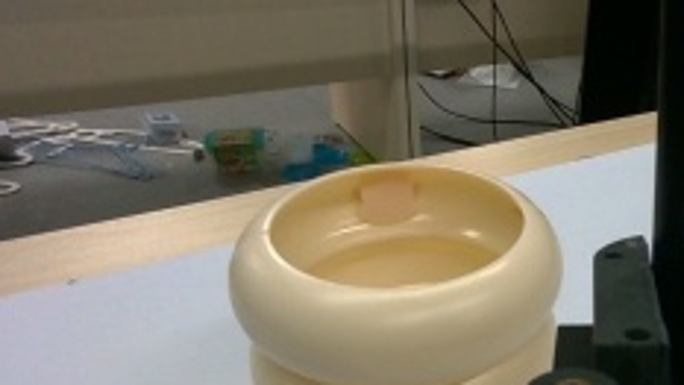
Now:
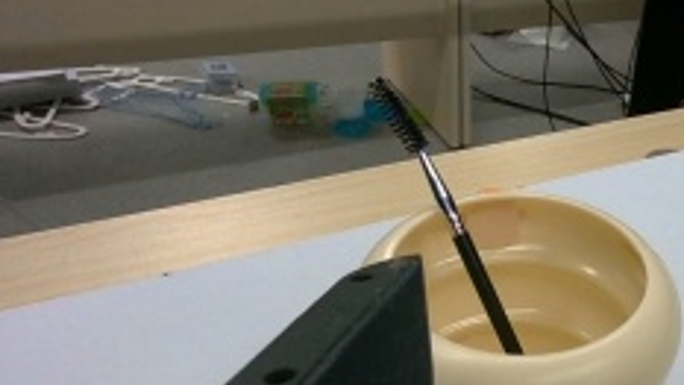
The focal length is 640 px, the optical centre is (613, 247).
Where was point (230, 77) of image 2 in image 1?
[174, 128]
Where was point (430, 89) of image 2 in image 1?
[379, 130]
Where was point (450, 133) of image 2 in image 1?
hidden
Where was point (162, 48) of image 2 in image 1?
[98, 97]
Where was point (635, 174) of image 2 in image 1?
[556, 176]
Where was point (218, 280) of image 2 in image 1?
[127, 285]
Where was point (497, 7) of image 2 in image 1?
[442, 46]
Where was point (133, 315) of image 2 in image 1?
[33, 320]
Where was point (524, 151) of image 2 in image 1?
[450, 162]
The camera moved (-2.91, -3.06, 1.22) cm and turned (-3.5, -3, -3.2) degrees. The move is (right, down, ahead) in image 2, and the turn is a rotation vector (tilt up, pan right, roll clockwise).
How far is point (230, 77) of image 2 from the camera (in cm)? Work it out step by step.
In image 1: (174, 128)
Lens distortion: small
Without the rotation = (174, 128) rotated by (3.5, 3, 3.2) degrees = (224, 69)
Shift in y = 69 - 77 = -8 px, too small to triangulate
Depth: about 195.7 cm
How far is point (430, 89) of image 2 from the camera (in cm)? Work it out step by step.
In image 1: (379, 130)
Lens distortion: small
Without the rotation = (379, 130) rotated by (3.5, 3, 3.2) degrees = (421, 80)
Shift in x = 421 - 430 = -9 px, too small to triangulate
Depth: about 184.9 cm
